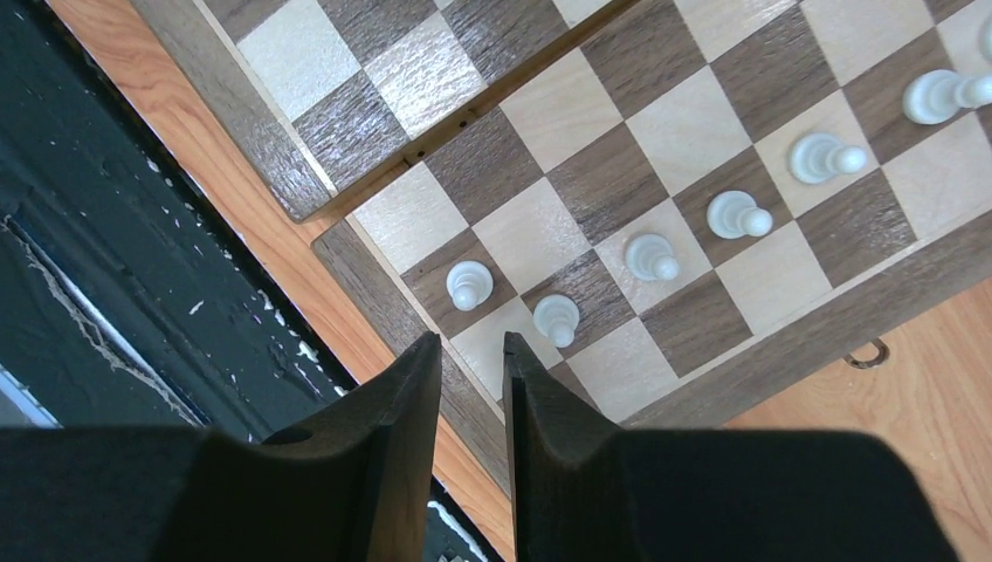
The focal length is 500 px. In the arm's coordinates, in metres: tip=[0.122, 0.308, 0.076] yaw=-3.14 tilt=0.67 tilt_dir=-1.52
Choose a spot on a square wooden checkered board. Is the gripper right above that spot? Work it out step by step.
Square wooden checkered board: at (659, 122)
Where the gripper would land: (478, 315)
Offset right in the picture ≈ 0.058 m
Offset up in the picture ≈ 0.066 m
Picture right, in the arm's axes = (cos(yaw), sin(yaw)) = (cos(-3.14), sin(-3.14)) = (-1.000, -0.002)
Picture up, in the arm's axes = (-sin(yaw), cos(yaw)) = (0.002, -1.000)
Move = offset right · picture right + offset up · picture up = 0.058 · (-1.000, -0.002) + 0.066 · (0.002, -1.000) = (-0.058, -0.066) m
Goal = tip + move = (0.122, 0.308) + (-0.058, -0.066) = (0.064, 0.242) m
Distance to move = √((-0.058)² + (-0.066)²) = 0.088 m
Lined up (within 0.02 m)? 0.088 ≥ 0.02, so no
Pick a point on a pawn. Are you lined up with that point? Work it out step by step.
Pawn: at (945, 93)
Where the gripper would land: (478, 315)
Offset right in the picture ≈ 0.139 m
Offset up in the picture ≈ 0.074 m
Picture right, in the arm's axes = (cos(yaw), sin(yaw)) = (cos(-3.14), sin(-3.14)) = (-1.000, -0.002)
Picture up, in the arm's axes = (-sin(yaw), cos(yaw)) = (0.002, -1.000)
Move = offset right · picture right + offset up · picture up = 0.139 · (-1.000, -0.002) + 0.074 · (0.002, -1.000) = (-0.139, -0.074) m
Goal = tip + move = (0.122, 0.308) + (-0.139, -0.074) = (-0.017, 0.234) m
Distance to move = √((-0.139)² + (-0.074)²) = 0.157 m
Lined up (within 0.02 m)? 0.157 ≥ 0.02, so no
